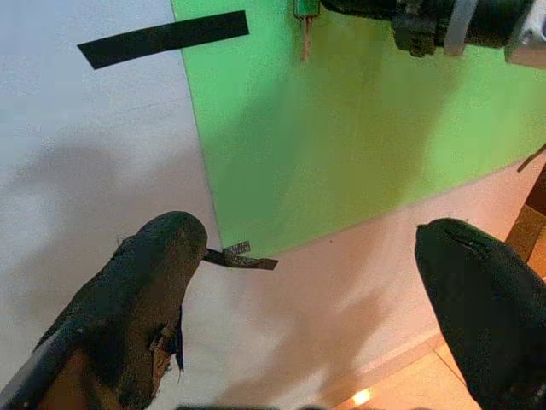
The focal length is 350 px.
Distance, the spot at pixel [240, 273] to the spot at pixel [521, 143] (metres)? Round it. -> 0.49 m
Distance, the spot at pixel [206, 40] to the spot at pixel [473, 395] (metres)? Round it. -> 0.27 m
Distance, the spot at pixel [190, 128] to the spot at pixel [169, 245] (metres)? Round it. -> 0.23 m
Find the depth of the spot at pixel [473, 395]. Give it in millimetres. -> 70 mm
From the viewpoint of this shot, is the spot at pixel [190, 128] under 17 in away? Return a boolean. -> true
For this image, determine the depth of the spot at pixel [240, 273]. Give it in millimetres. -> 414 mm
